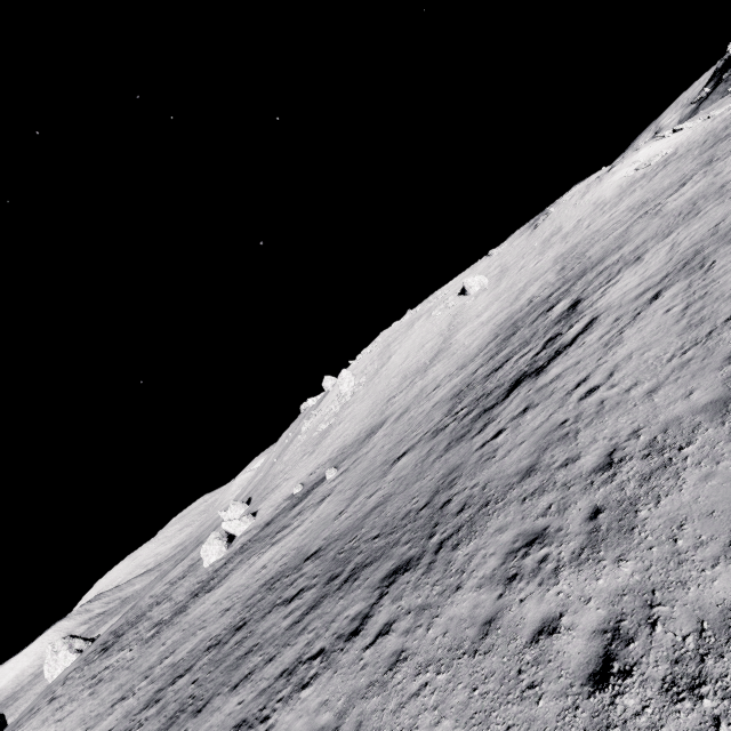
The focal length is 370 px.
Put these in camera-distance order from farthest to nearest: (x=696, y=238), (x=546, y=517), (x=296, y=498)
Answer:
(x=296, y=498)
(x=696, y=238)
(x=546, y=517)

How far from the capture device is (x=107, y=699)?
67.6ft

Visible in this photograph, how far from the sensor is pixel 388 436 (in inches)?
1053

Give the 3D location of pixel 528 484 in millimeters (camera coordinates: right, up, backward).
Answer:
(4022, -2949, -9031)

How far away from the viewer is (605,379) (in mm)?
10680

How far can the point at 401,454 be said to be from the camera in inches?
798

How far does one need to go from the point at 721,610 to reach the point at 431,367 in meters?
33.4

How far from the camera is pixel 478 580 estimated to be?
24.5 ft

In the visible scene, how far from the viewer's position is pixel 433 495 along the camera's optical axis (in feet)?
41.2

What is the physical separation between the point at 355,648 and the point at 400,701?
2.42m

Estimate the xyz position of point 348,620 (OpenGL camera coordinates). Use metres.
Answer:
(-0.44, -6.76, -9.67)

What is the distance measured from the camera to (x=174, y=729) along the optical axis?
38.4ft

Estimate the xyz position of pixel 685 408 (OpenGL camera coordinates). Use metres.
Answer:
(6.47, -0.87, -7.39)

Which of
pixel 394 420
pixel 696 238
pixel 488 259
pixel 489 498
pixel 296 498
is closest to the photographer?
pixel 489 498

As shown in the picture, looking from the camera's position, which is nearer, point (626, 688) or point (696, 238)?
point (626, 688)

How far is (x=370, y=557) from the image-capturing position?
12.0m

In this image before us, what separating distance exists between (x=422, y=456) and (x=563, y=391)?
7.29 m

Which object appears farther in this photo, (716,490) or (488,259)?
(488,259)

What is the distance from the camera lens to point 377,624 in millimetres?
8648

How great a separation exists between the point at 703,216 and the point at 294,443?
56.2m

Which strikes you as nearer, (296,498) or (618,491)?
(618,491)

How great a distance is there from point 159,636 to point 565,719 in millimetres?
30170

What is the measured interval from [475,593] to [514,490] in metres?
2.91
